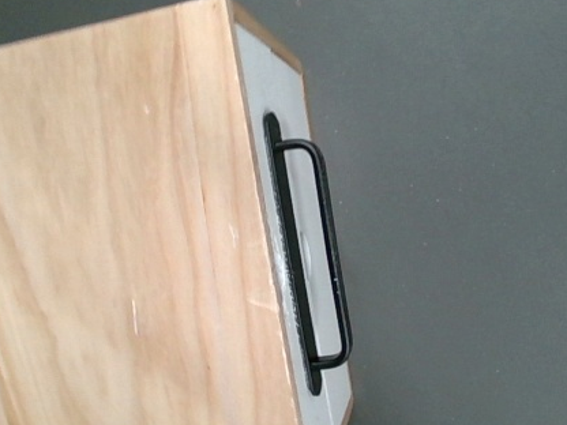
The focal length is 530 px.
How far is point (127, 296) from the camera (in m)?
0.350
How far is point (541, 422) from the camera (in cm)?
53.0
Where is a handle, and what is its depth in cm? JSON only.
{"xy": [280, 147], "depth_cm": 36.0}
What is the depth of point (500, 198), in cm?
50.0
